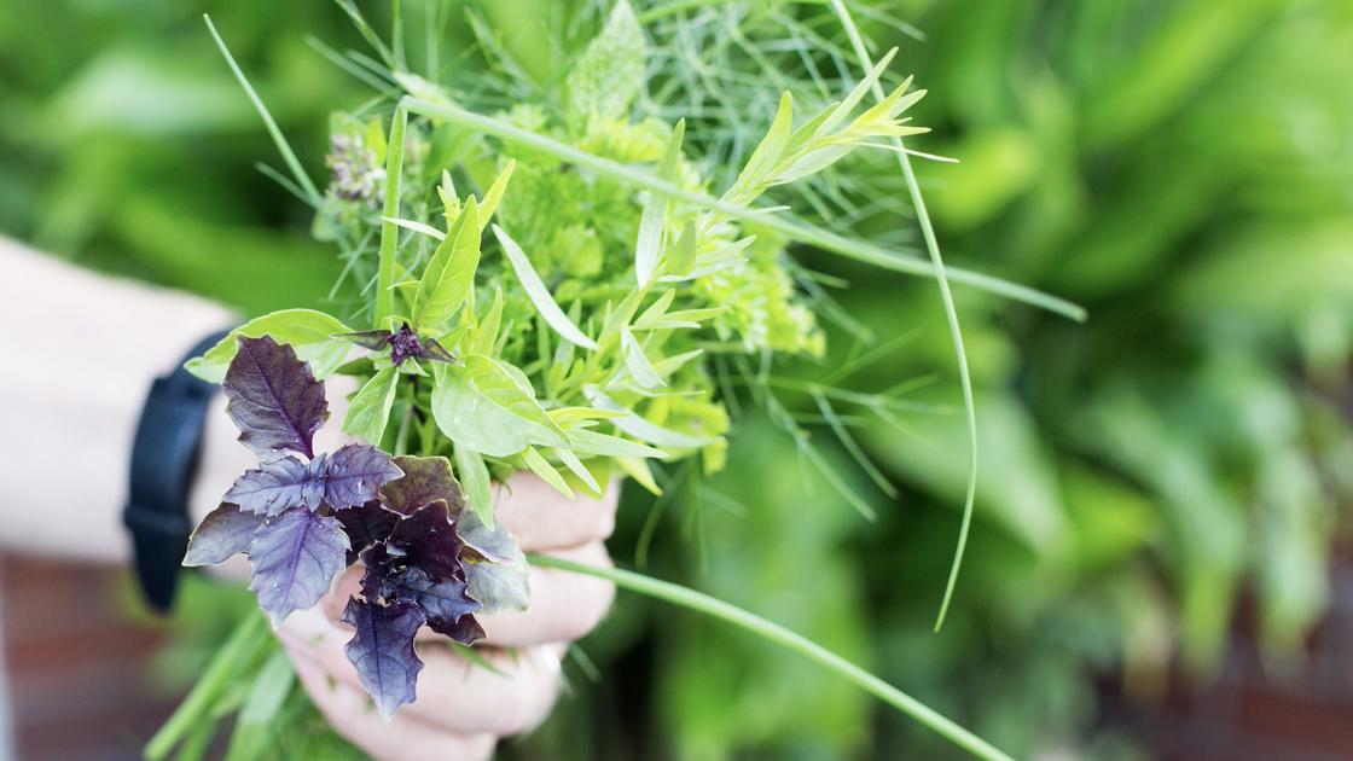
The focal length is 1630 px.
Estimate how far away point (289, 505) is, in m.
0.299
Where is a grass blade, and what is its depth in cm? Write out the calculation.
Location: (267, 118)
Endpoints: (203, 13), (318, 204)
Span in pixels = sqrt((318 - 203)**2 + (204 - 13)**2) = 223 px
Physical span ~ 4.9 cm
Distance = focal length * physical span / span in pixels = 1630 * 4.9 / 223 = 35.8 cm
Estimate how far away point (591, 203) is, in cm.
37.5
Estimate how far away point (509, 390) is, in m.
0.303
